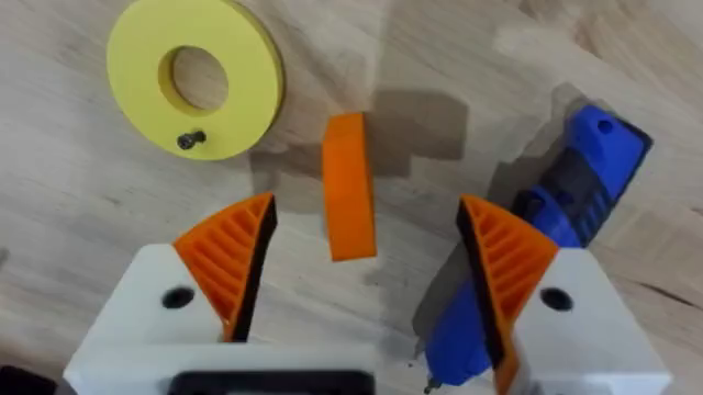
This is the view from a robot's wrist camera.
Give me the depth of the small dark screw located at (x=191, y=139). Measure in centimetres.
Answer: 21.2 cm.
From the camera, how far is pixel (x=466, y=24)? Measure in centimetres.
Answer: 21.5 cm.
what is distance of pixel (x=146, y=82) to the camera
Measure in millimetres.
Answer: 213 mm.
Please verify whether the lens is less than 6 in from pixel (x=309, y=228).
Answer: Nope.
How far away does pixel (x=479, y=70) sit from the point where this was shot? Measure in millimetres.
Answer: 224 mm.
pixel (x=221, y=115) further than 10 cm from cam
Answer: Yep.
